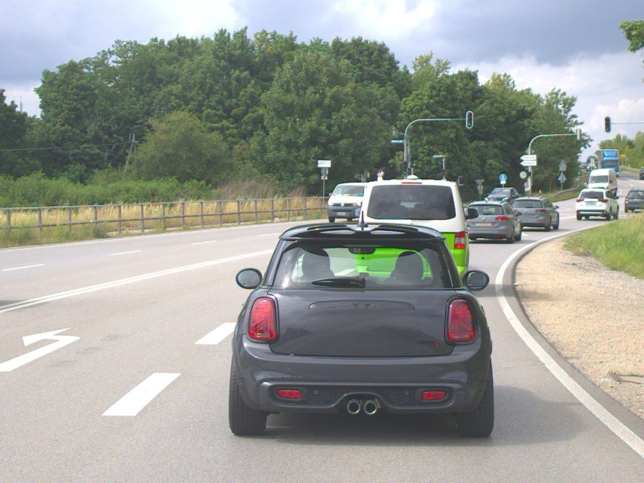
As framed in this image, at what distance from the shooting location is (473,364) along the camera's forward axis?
10.1m

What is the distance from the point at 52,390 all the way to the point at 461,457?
451 centimetres

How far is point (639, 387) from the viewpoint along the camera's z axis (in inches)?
576

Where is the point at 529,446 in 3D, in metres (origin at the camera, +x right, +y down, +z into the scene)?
(1.35, 1.32, 10.78)

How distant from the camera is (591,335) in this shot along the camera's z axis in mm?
20571

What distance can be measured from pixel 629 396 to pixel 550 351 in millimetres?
3541

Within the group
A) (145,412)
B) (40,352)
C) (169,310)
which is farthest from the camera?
(169,310)

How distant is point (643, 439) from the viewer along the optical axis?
11.0 meters

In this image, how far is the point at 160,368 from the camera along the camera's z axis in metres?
15.5

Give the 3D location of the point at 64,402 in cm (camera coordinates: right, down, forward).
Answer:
(-200, 124, 1285)

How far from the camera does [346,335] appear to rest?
10137mm

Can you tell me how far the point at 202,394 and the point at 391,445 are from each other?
10.00 ft

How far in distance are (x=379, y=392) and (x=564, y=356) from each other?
7.18 meters

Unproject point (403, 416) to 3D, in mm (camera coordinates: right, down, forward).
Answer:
(494, 1053, 10070)

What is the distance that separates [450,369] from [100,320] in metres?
11.5

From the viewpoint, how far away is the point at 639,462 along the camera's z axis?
10133 millimetres

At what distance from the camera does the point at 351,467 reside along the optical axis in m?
9.77

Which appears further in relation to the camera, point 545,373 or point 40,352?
point 40,352

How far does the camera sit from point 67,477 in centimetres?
941

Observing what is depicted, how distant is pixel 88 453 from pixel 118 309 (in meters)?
12.9

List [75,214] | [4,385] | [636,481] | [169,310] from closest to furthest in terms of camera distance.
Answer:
[636,481] → [4,385] → [169,310] → [75,214]

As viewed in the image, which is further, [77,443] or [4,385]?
[4,385]

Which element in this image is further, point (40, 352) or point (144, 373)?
point (40, 352)
